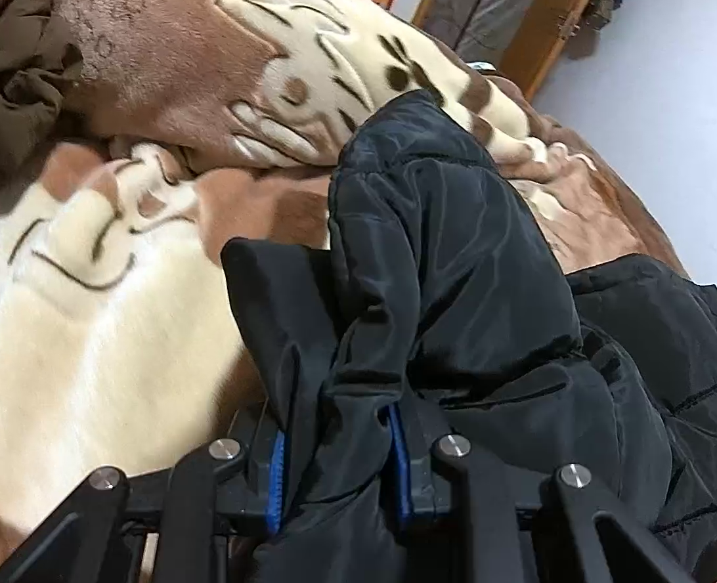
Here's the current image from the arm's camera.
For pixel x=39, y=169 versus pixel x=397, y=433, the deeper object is pixel x=39, y=169.
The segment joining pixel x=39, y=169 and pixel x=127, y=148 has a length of 10.3 cm.
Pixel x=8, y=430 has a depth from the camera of 17.9 cm.
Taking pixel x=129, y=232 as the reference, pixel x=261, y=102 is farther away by 6.5 cm.
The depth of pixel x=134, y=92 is 32.8 cm.
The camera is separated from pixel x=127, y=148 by 36.1 cm.
